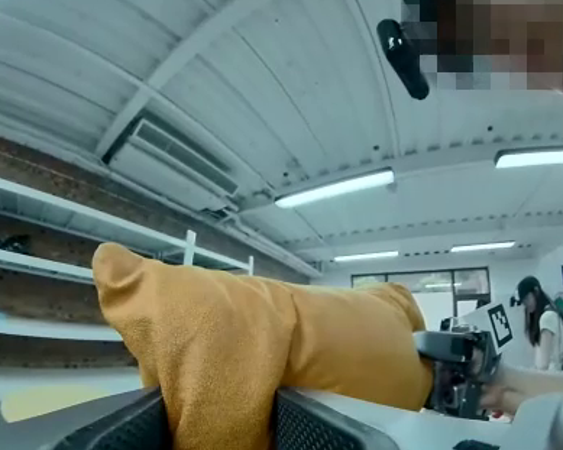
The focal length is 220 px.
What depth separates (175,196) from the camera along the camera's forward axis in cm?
242.2

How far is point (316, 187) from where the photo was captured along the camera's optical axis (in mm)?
2380

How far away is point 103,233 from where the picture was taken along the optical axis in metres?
1.561

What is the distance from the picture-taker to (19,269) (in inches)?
36.71

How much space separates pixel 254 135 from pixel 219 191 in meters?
0.751

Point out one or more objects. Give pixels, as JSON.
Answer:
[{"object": "orange cloth", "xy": [229, 391]}]

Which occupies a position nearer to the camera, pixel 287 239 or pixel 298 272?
pixel 287 239

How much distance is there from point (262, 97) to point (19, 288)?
99.59 inches

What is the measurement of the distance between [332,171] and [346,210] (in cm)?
104.4

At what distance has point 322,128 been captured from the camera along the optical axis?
211.0 centimetres

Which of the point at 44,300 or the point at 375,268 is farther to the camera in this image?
the point at 375,268

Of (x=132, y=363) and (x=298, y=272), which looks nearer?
(x=132, y=363)

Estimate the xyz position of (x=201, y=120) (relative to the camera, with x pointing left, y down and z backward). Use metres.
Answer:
(0.673, -0.987, -1.926)

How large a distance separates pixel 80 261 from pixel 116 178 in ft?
3.044

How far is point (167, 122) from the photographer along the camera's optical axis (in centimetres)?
186.8

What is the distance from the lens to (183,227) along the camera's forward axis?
267.8cm

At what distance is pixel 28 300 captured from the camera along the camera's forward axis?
93.7 centimetres

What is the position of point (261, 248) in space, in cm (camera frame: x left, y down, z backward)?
(36.1, 41.6, -403.9)
